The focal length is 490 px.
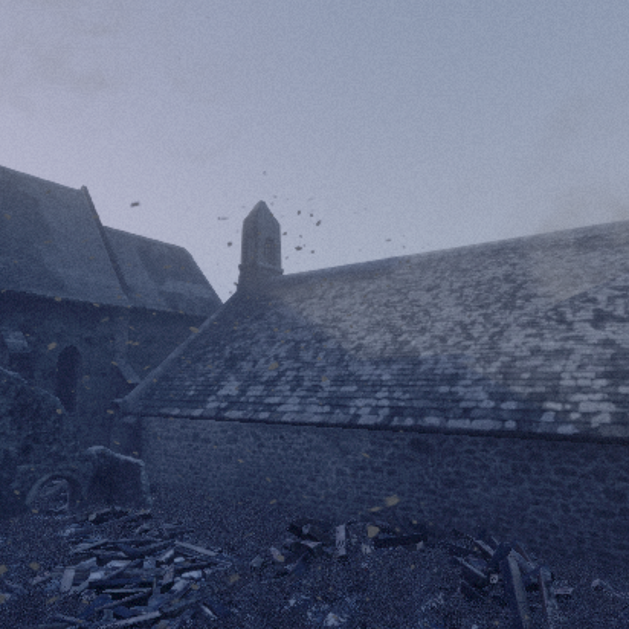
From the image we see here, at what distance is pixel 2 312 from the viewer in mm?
17812

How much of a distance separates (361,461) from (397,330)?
461 cm

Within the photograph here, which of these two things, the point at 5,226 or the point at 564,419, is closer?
the point at 564,419

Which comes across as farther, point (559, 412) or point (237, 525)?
point (237, 525)

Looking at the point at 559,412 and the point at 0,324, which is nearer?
the point at 559,412

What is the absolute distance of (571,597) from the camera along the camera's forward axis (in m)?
7.84

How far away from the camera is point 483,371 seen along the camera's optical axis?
1243cm

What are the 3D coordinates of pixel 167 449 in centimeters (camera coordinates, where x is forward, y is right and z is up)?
(1776, -521, -484)

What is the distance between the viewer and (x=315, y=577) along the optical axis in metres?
9.29

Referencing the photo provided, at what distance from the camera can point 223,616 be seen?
7.94 m

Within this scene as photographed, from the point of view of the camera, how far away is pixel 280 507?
1438 centimetres

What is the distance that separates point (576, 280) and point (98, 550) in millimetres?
14436

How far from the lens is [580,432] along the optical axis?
9.72 metres

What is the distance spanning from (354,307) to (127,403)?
9.56 m

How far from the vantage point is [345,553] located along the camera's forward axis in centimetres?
1016

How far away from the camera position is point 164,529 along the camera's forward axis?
1272 centimetres

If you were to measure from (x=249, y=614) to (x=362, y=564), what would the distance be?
3203 millimetres

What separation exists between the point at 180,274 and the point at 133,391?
8820 mm

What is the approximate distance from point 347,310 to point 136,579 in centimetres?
1114

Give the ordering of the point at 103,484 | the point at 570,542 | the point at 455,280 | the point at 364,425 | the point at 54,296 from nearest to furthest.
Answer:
the point at 570,542
the point at 364,425
the point at 103,484
the point at 455,280
the point at 54,296

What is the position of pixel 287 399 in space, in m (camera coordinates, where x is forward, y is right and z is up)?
(15.22, -0.78, -2.64)

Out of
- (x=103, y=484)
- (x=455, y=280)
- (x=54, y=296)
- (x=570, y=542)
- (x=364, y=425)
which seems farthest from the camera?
(x=54, y=296)

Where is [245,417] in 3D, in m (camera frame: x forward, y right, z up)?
(15.37, -2.12, -3.23)
